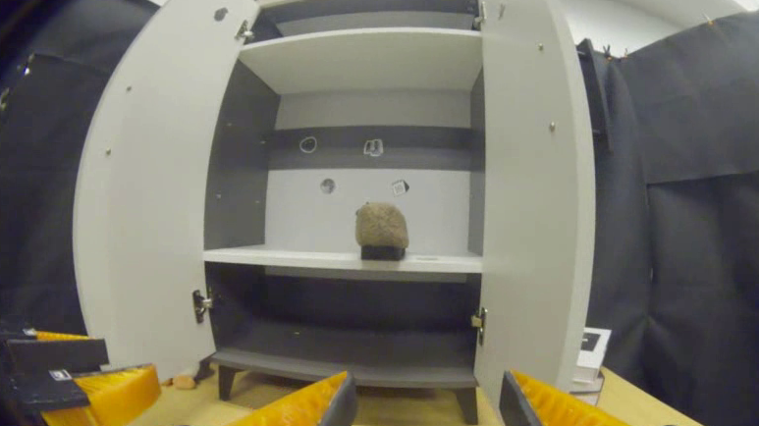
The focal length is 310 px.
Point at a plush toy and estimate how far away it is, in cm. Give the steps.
Location: (379, 218)
Endpoints: (355, 231), (406, 231)
Size in pixels = 406 − 355 = 51 px
True size ≈ 6.9 cm
Depth = focal length × true size ÷ size in pixels = 310 × 6.9 ÷ 51 = 41.9 cm
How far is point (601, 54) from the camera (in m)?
0.951
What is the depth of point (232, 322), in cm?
51.9
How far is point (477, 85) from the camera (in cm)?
56.5
